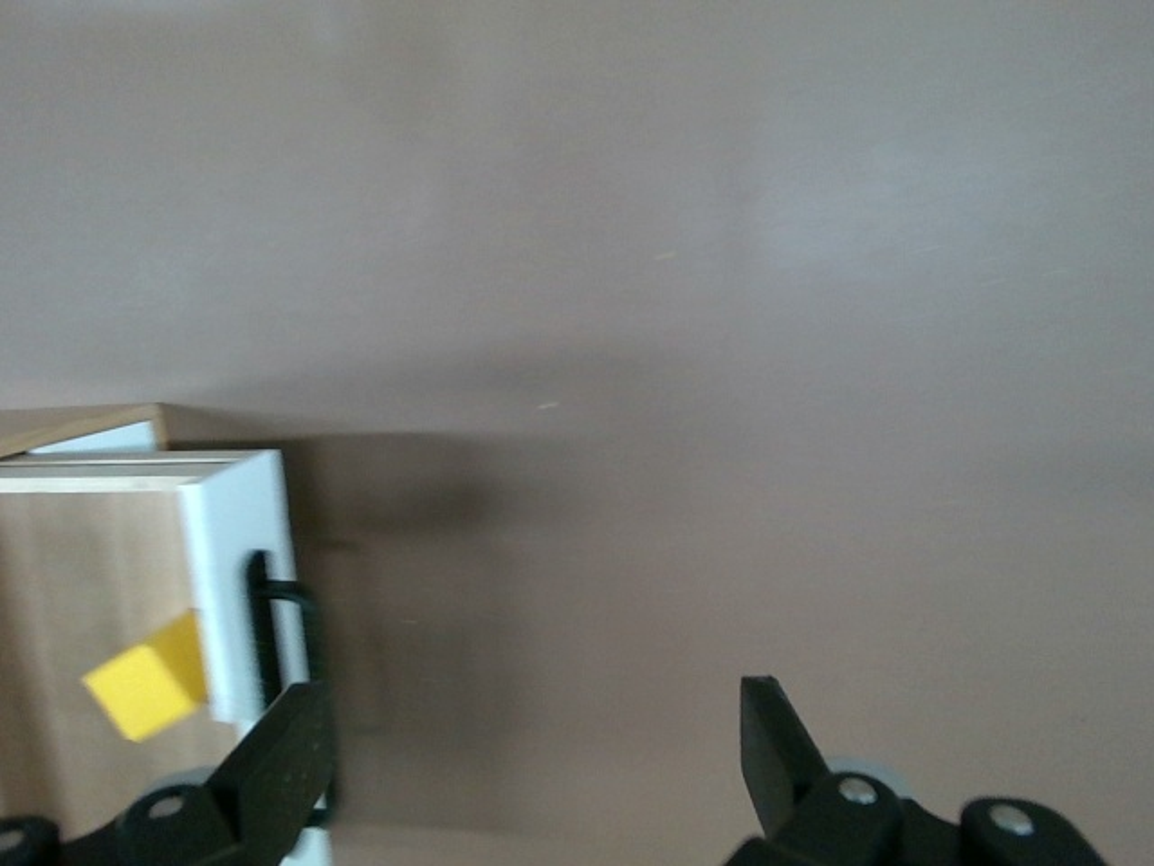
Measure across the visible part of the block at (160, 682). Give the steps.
Actual size ≈ 5.4 cm
Edge pixels: (136, 644), (183, 717)
Size in the image = √((183 − 136)² + (717 − 644)²) = 87 px
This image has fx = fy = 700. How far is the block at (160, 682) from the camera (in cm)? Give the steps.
Distance = focal length × actual size / size in the image = 700 × 5.4 / 87 = 43.4 cm
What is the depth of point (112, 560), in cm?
48.9
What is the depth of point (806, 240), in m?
0.466
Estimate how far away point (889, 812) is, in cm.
10.0
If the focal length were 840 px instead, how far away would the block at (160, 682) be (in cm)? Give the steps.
Distance = focal length × actual size / size in the image = 840 × 5.4 / 87 = 52.1 cm
